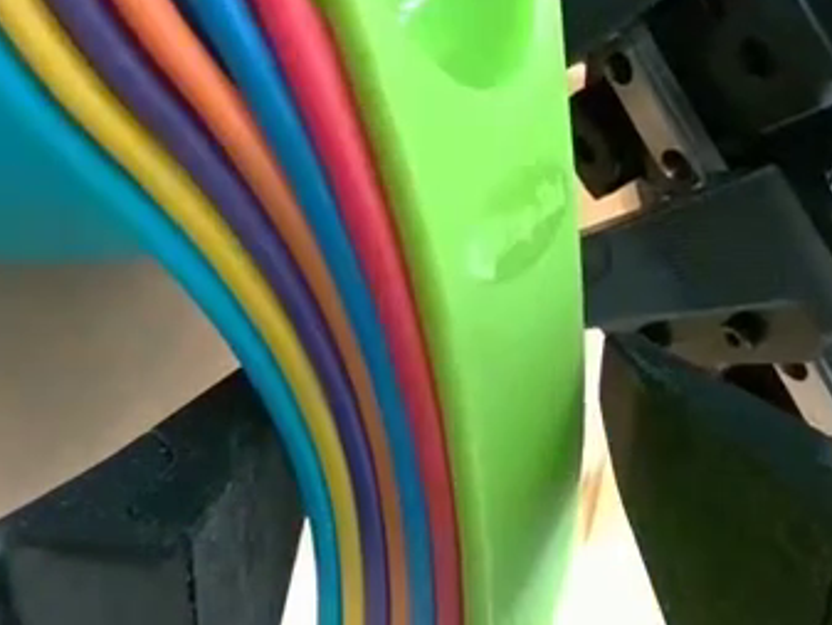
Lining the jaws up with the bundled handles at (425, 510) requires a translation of 0.005 meters to the left and 0.003 meters down.
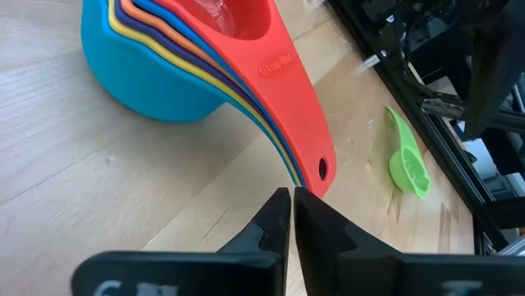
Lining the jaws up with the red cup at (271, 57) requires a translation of 0.008 meters to the left and 0.054 meters up.
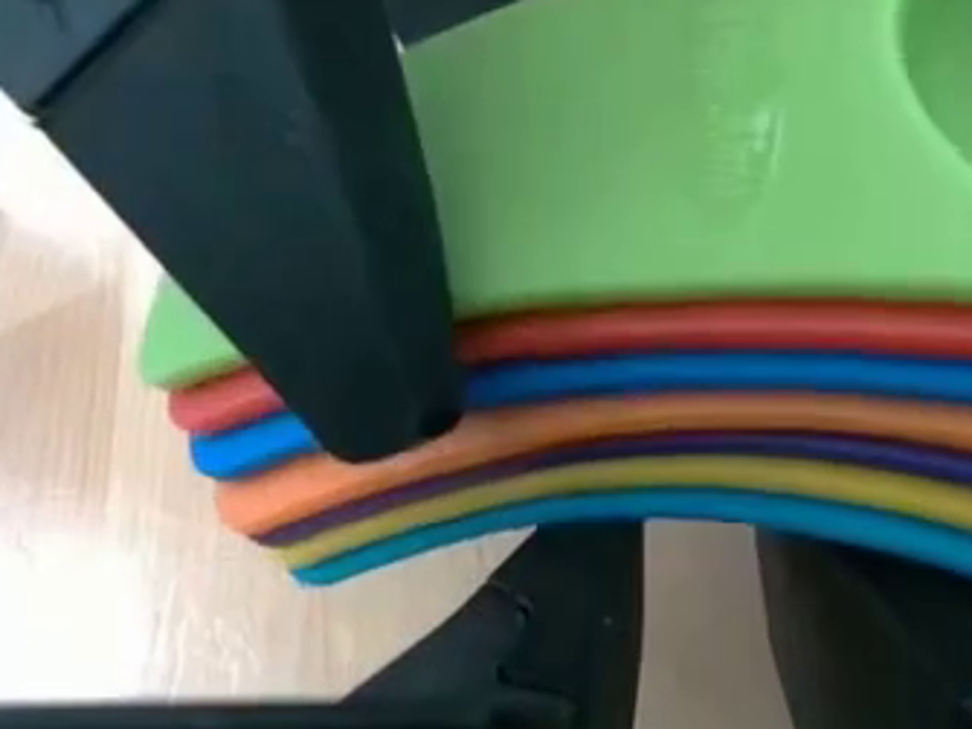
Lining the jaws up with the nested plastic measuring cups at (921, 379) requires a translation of 0.008 meters to the right and 0.033 meters up.
